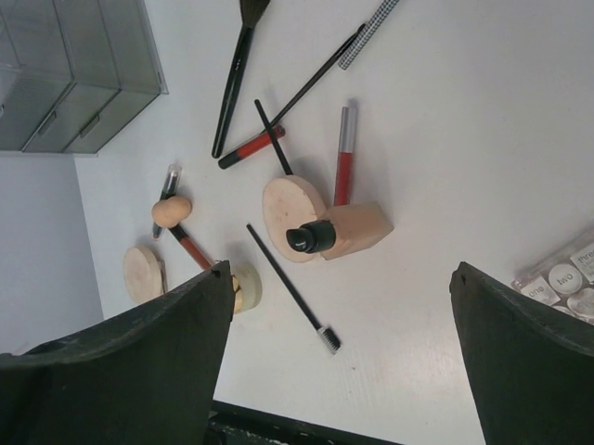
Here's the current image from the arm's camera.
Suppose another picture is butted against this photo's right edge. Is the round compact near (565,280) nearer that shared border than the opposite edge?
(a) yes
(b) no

(a)

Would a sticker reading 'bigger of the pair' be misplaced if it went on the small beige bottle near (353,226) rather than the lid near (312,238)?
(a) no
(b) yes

(a)

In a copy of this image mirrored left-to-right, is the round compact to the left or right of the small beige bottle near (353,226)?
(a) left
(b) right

(a)

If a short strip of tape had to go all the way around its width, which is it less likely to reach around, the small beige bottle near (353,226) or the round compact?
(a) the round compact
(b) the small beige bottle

(b)

